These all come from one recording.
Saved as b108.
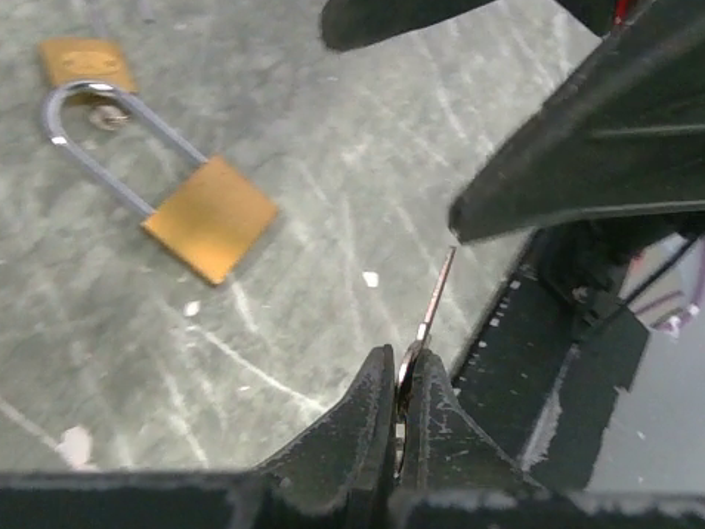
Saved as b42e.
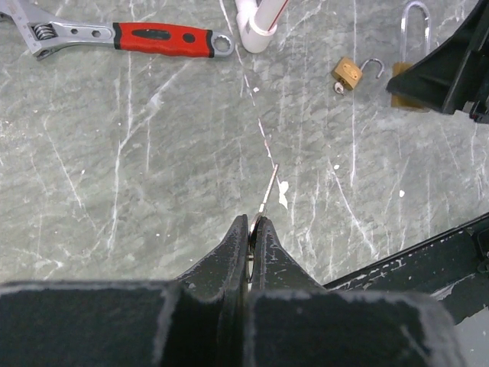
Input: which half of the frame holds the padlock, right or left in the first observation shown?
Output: Left
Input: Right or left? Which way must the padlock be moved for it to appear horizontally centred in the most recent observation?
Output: Left
